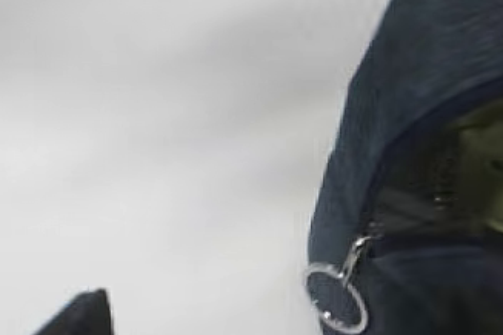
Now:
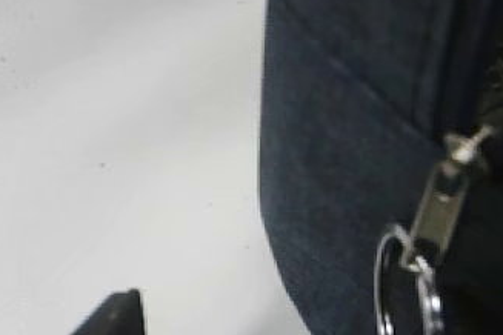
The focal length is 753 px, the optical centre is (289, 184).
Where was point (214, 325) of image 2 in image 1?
[250, 287]
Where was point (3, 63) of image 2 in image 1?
[166, 115]
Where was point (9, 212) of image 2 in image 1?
[156, 202]
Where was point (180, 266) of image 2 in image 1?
[239, 253]
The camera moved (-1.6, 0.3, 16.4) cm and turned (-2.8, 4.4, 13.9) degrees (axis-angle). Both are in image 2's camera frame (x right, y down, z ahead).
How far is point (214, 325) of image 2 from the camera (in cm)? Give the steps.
In image 1: (250, 287)
Lens distortion: small
With the camera's turn undone = (250, 287) rotated by (2.8, -4.4, -13.9) degrees = (214, 264)
Shift in y = 264 − 325 = -61 px
Pixels from centre = 264 − 184 = 80 px
Depth = (focal length × move down − pixels from centre × move ahead) ÷ shift = (753 × 0.3 − 80 × 16.4) ÷ (-61) = (225.9 − 1312) ÷ (-61) = -1086.1 ÷ (-61) = 17.8 cm
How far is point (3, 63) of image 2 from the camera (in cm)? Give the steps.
In image 1: (166, 115)
Lens distortion: small
With the camera's turn undone = (166, 115) rotated by (2.8, -4.4, -13.9) degrees = (88, 116)
Shift in x = 88 − 3 = 85 px
Pixels from centre = 88 − 289 = -201 px
Depth = (focal length × move right − pixels from centre × move ahead) ÷ shift = (753 × (-1.6) − (-201) × 16.4) ÷ 85 = (-1204.8 − (-3296.4)) ÷ 85 = 2091.6 ÷ 85 = 24.6 cm
